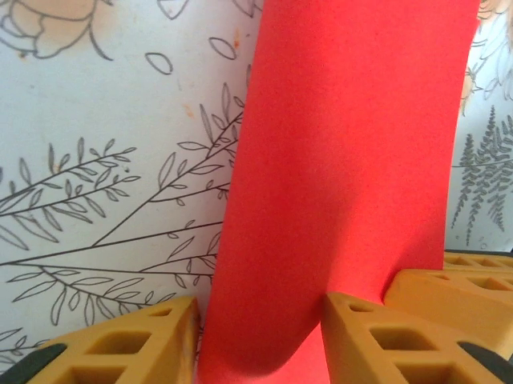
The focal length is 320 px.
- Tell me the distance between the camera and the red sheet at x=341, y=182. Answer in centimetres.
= 8.7
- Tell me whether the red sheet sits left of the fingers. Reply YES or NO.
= NO
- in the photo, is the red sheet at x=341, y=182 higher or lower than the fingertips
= higher
